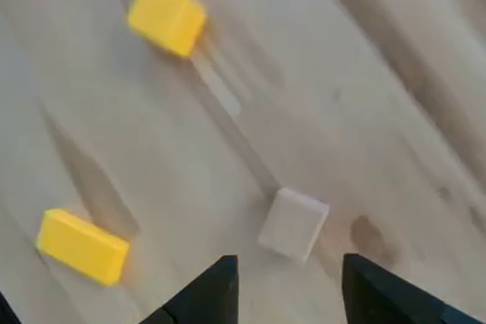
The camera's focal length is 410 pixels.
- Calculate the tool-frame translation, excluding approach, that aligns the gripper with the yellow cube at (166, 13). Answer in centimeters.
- 6.0 centimeters left, 7.5 centimeters up.
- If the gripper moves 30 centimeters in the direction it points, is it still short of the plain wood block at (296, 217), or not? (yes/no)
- No.
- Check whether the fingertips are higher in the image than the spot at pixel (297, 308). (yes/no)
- Yes.
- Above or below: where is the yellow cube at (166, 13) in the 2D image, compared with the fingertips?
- Above.
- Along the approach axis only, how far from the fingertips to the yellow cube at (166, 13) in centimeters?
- Around 14.9 centimeters.
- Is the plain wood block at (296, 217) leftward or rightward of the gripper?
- Right.
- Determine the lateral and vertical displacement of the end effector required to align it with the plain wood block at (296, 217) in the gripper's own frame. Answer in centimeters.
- 1.4 centimeters right, 3.7 centimeters down.
